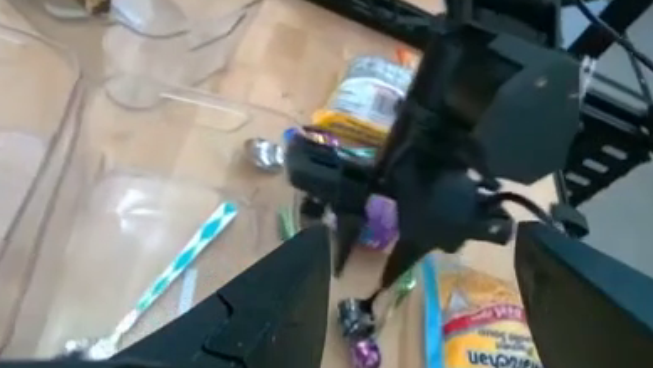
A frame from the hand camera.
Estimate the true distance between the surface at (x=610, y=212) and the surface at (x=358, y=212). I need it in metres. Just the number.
2.122
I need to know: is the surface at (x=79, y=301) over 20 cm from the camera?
Yes.
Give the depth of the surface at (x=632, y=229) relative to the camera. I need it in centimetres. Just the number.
215.8
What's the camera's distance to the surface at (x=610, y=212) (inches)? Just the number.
85.4
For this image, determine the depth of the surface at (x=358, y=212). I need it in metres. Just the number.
0.389
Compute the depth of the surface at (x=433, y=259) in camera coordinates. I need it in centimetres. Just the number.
52.4
